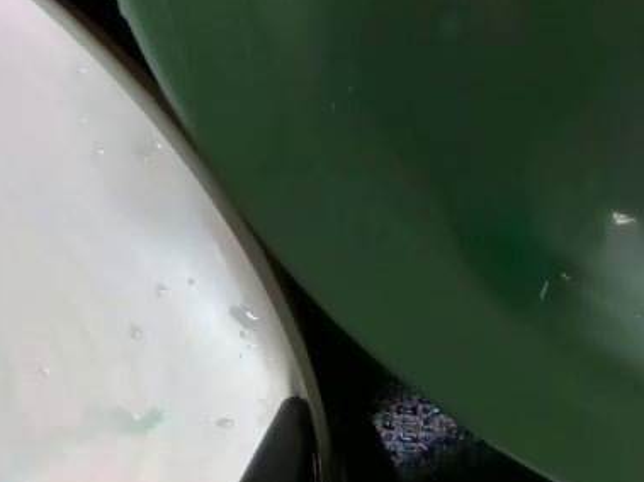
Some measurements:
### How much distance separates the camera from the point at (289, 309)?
The point at (289, 309) sits about 90 millimetres away.

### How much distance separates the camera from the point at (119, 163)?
The point at (119, 163) sits about 87 millimetres away.

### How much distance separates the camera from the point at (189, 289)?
The point at (189, 289) sits about 94 millimetres away.

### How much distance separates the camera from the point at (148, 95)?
The point at (148, 95) sits about 82 millimetres away.

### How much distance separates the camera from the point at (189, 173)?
The point at (189, 173) sits about 86 millimetres away.

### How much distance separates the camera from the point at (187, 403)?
The point at (187, 403) sits about 104 millimetres away.

